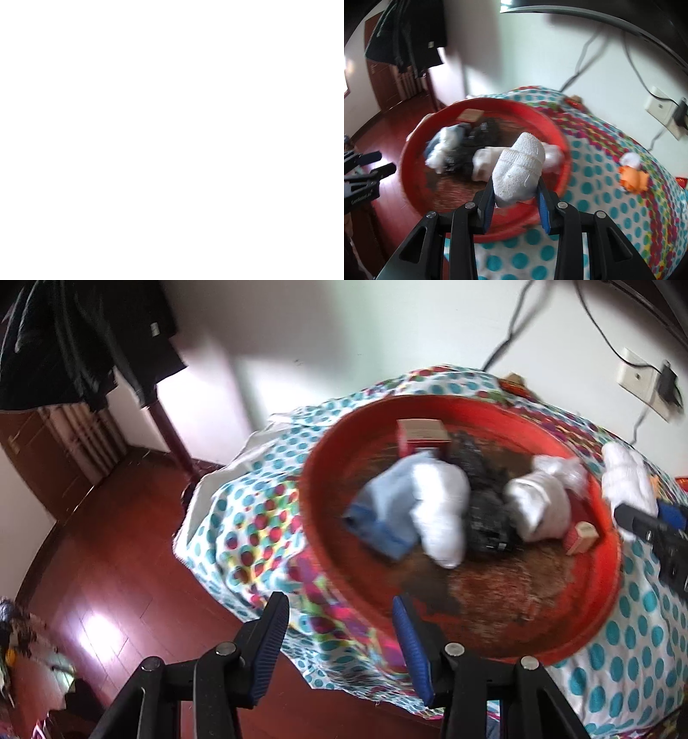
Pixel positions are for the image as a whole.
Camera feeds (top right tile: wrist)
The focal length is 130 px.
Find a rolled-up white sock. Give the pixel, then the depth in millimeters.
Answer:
(519, 170), 101 millimeters

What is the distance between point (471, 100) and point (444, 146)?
0.174m

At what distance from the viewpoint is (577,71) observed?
0.346m

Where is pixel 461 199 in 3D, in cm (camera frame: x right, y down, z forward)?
(-8.5, 8.4, 18.7)

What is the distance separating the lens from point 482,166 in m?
0.182

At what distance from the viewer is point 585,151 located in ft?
0.850

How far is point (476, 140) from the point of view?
0.225 metres

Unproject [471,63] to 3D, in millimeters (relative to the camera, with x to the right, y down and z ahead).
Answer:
(-274, -514, 669)

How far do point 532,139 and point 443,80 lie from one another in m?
1.391

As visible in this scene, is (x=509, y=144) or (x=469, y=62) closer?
(x=509, y=144)

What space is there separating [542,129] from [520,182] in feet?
0.731

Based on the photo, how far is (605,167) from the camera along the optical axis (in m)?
0.242

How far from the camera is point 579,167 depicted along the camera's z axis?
0.788 ft

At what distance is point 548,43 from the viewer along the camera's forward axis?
0.347 meters

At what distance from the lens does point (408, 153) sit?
204 mm

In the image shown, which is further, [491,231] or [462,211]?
[491,231]

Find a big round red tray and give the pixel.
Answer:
(408,150)

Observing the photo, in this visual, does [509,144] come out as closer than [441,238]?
No

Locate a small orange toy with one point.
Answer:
(634, 176)

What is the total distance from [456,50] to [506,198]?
1029 mm
